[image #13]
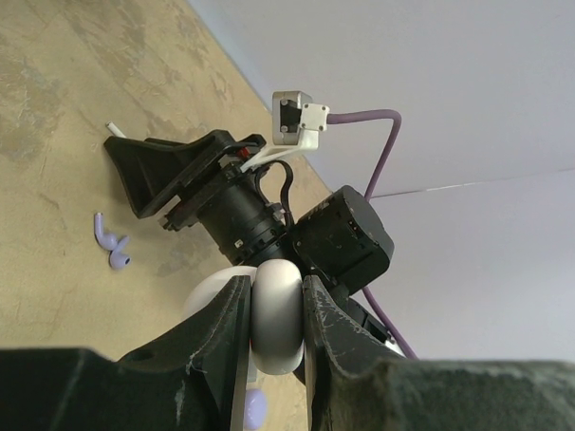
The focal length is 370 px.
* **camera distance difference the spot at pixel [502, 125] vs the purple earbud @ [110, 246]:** 0.380 meters
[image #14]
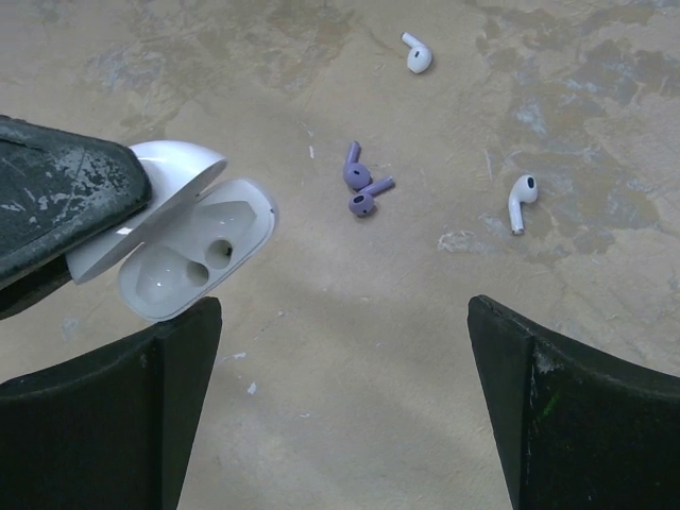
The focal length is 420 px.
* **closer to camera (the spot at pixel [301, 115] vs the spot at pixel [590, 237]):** the spot at pixel [590, 237]
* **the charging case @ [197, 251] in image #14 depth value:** 0.109 meters
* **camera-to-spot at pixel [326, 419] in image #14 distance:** 0.239 meters
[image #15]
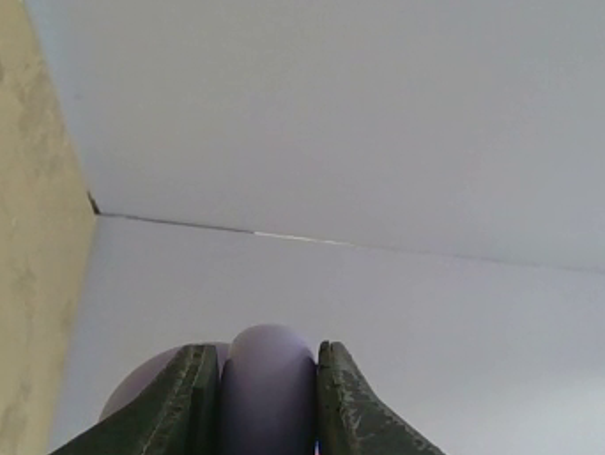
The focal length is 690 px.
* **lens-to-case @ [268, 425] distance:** 0.128 meters
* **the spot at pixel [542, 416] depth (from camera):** 0.926 meters
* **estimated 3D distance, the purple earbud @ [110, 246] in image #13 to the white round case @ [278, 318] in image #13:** 0.237 meters
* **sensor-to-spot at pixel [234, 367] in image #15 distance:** 0.134 meters
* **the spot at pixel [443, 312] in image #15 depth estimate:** 0.974 meters
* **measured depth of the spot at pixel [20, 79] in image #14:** 0.372 meters
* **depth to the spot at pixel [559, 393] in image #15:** 0.944 meters
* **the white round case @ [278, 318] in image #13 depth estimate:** 0.129 meters
